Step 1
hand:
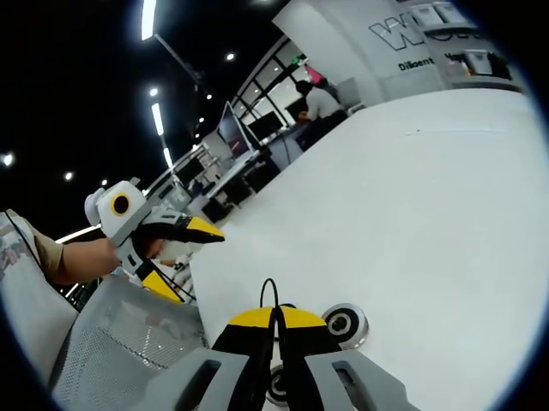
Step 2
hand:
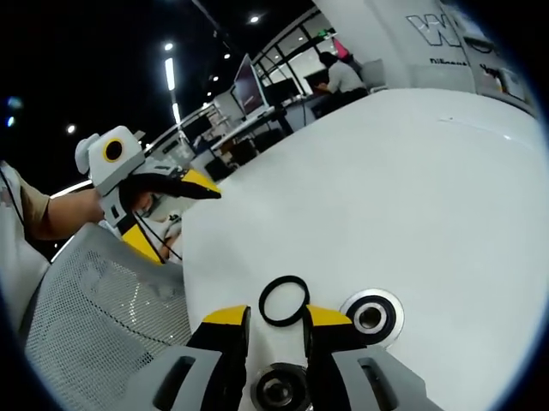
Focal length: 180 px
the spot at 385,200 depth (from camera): 17 centimeters
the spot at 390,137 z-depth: 26 centimeters
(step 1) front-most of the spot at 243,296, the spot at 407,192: the spot at 407,192
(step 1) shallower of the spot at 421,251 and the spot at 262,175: the spot at 421,251
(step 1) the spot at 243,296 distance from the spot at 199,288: 16 centimeters
